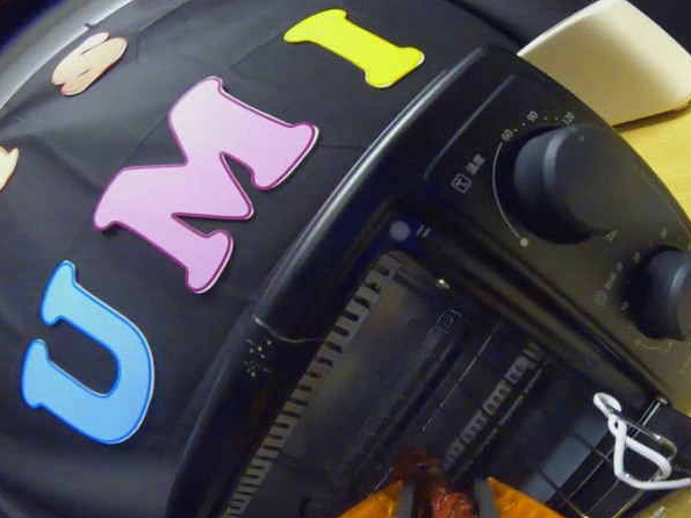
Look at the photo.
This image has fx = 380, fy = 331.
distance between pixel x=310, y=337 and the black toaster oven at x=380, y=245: 31 mm.
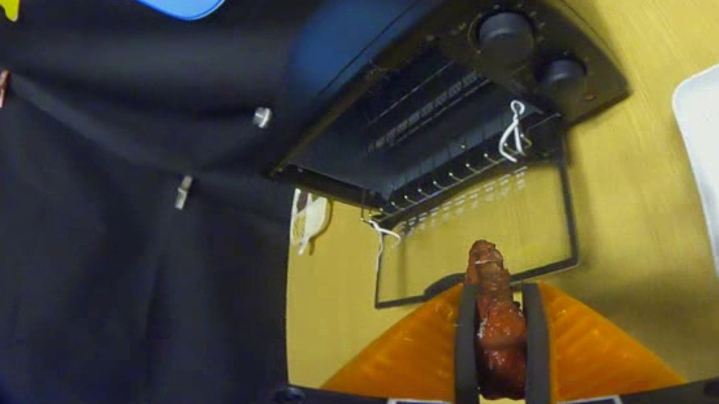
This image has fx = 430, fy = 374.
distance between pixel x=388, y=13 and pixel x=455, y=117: 186 mm.
